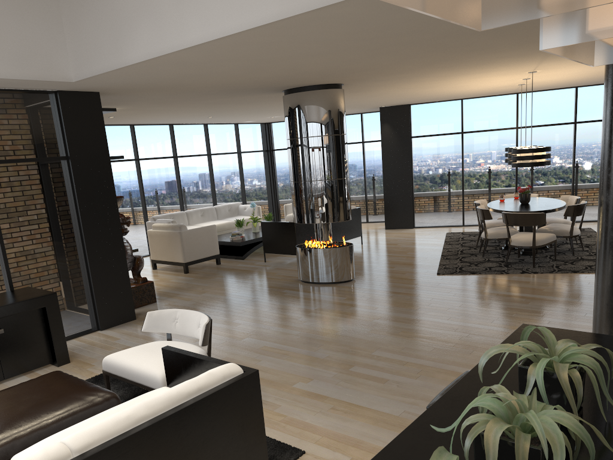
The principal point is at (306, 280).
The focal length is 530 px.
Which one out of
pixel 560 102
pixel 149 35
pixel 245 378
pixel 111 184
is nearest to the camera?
pixel 245 378

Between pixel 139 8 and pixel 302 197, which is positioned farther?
pixel 302 197

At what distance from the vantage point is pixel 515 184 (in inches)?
448

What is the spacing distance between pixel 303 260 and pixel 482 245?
320 centimetres

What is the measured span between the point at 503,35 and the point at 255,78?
2.69m

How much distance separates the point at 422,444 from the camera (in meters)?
1.43

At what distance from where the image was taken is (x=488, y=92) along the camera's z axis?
10.3 meters

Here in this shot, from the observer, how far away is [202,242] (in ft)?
30.9

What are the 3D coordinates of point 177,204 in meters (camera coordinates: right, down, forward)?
(-2.92, -1.72, 11.94)

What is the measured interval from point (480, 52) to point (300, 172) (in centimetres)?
283

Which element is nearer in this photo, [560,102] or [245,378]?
[245,378]

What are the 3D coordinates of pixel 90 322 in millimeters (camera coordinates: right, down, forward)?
(-2581, 500, 6319)

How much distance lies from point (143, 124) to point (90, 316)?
605 cm

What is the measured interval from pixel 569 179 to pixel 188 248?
26.0 ft

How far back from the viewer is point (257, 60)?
490 cm

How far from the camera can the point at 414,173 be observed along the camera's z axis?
39.2 ft

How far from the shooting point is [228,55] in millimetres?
4570

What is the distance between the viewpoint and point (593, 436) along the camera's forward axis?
140cm

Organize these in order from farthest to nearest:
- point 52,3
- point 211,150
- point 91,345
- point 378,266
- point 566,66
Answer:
point 211,150 → point 378,266 → point 566,66 → point 91,345 → point 52,3

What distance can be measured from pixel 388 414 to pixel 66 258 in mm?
4188

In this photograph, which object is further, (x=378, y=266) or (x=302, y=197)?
(x=378, y=266)

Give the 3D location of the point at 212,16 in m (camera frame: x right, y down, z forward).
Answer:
(-0.69, -1.94, 3.89)

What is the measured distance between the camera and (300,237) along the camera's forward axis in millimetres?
9125
